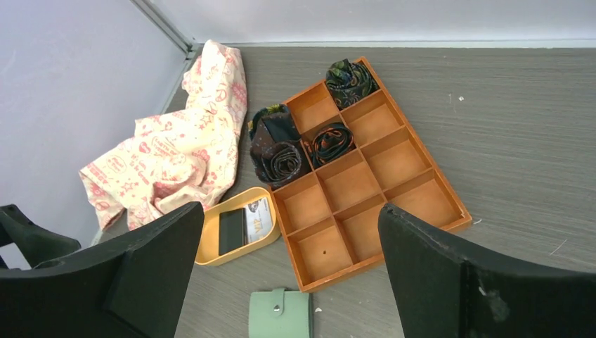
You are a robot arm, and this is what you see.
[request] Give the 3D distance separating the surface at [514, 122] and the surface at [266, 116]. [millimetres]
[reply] 397 mm
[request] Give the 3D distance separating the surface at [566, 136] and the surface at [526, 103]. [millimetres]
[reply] 72 mm
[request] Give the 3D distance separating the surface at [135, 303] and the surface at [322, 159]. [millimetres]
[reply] 433 mm
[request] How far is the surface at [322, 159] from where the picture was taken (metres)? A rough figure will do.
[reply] 0.51 m
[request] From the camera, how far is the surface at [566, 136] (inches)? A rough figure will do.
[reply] 17 in
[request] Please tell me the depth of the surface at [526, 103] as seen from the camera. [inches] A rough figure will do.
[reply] 18 in
